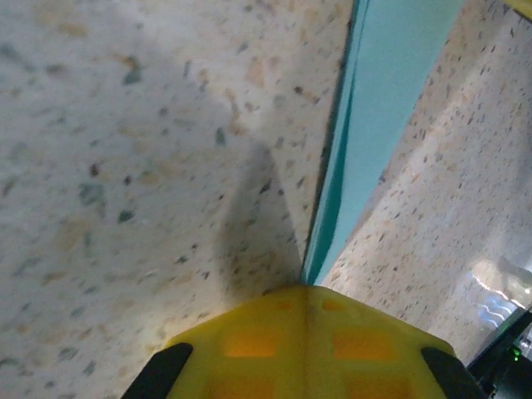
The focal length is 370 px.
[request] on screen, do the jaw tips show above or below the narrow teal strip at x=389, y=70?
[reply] below
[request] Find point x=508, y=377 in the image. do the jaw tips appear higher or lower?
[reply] higher
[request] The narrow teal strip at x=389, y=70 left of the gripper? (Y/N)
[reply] N
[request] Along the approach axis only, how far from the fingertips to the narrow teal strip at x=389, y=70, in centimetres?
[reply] 1.7
